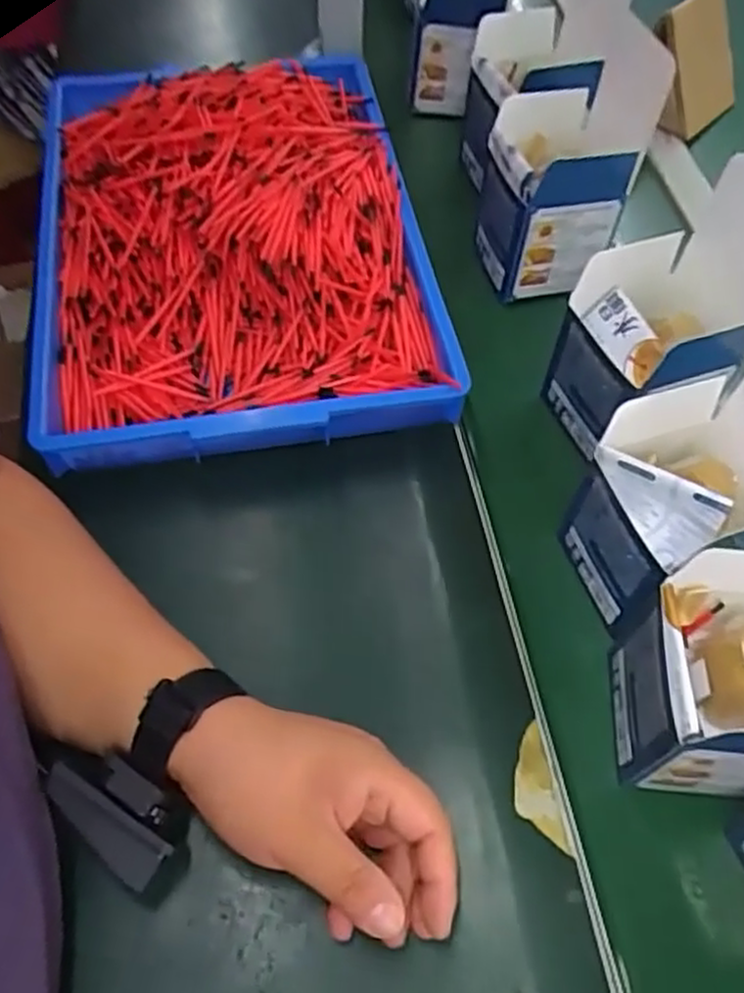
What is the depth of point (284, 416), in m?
0.550
